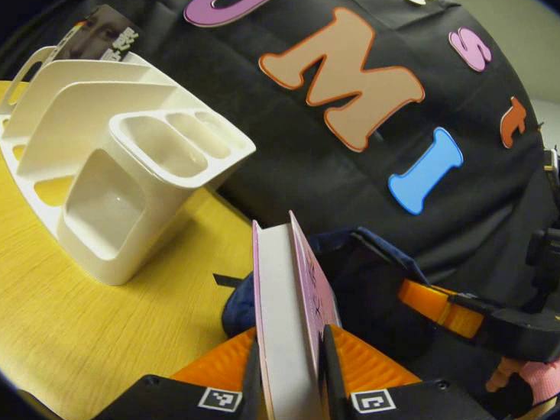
Going by depth from the camera, is the spot at pixel (228, 149) the nearer one relative to the spot at pixel (307, 353)?
A) No
B) Yes
A
Determine the distance from the spot at pixel (374, 208) to the spot at pixel (474, 101).
A) 199.2 centimeters
B) 102.0 centimeters
C) 26.8 centimeters
D) 52.2 centimeters
D
checking depth order, the spot at pixel (244, 388) or the spot at pixel (374, 208) nearer the camera?
A) the spot at pixel (374, 208)
B) the spot at pixel (244, 388)
B
